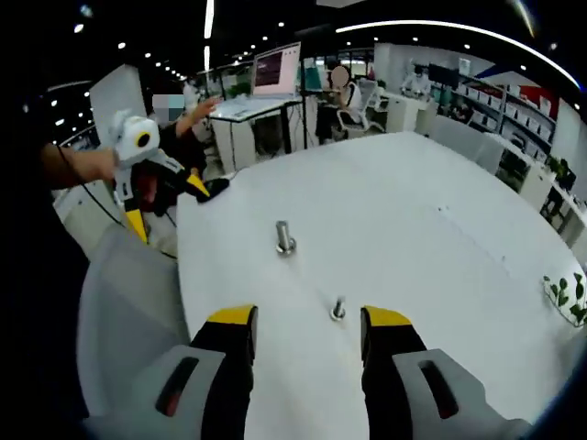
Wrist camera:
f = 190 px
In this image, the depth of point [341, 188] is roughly 47.8 cm.
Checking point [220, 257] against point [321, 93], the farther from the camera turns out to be point [321, 93].
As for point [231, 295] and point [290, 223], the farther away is point [290, 223].
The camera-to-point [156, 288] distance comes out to 25.5 cm.
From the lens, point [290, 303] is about 27.0 cm away.
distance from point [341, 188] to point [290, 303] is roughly 31.7 cm
